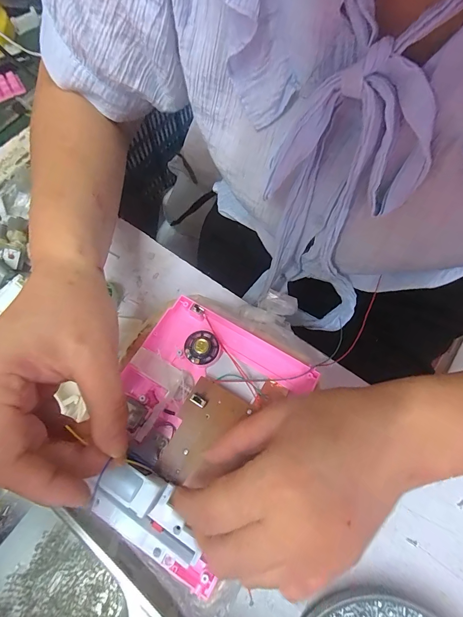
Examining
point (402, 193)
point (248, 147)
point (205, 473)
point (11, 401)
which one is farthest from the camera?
point (248, 147)

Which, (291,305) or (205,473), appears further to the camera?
(291,305)

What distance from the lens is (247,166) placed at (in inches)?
10.21

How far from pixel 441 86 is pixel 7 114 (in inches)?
19.89

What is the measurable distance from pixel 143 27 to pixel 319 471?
29.2cm

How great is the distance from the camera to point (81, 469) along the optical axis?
16.8cm

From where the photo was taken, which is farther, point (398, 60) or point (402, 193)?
point (402, 193)

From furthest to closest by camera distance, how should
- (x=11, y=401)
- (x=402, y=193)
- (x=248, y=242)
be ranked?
(x=248, y=242) > (x=402, y=193) > (x=11, y=401)

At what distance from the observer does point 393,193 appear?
201 mm

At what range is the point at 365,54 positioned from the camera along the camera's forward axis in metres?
0.16

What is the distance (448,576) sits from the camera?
0.23 metres

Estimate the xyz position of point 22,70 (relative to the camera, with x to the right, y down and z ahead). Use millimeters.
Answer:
(-313, -357, 474)

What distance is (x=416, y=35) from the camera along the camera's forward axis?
0.15 metres

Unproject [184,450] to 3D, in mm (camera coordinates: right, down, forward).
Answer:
(-34, 103, 229)

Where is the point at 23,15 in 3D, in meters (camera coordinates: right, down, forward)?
(-0.334, -0.470, 0.508)

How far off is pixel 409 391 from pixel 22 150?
0.48 metres

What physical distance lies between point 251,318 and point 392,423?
0.14 meters

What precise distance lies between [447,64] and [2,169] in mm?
444

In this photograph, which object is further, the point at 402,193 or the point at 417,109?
the point at 402,193

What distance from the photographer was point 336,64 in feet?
0.59

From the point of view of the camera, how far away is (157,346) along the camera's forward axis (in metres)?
0.27

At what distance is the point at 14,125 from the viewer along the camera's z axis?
0.43 metres

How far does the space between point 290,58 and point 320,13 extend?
34mm
